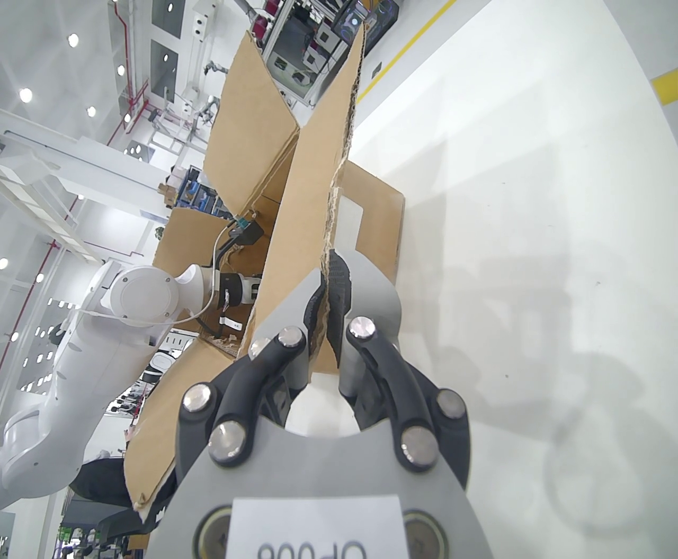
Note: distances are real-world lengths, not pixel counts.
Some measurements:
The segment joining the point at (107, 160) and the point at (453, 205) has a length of 7637mm.
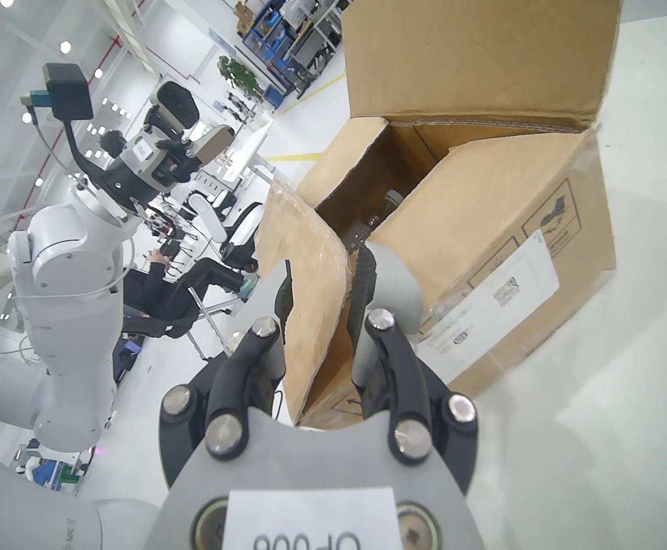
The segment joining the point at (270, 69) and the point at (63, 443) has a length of 6846mm.
